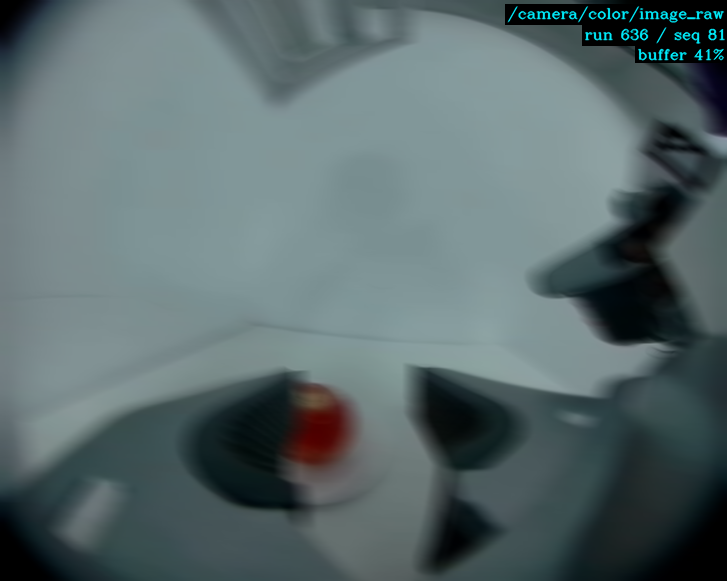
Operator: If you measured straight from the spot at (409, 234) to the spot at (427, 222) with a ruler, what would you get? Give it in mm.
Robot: 66 mm.
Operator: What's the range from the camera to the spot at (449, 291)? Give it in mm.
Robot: 510 mm.
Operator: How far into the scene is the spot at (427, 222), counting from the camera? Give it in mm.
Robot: 492 mm.
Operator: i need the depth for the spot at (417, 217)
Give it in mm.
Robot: 493 mm.
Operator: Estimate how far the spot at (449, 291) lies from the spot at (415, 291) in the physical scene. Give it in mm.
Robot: 103 mm.
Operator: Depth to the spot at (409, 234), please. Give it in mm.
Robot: 500 mm.
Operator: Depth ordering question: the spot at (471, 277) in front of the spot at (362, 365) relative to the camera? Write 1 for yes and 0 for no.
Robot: 0
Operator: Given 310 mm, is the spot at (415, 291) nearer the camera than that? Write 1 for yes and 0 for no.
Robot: 0
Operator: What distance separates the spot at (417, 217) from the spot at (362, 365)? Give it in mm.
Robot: 419 mm.
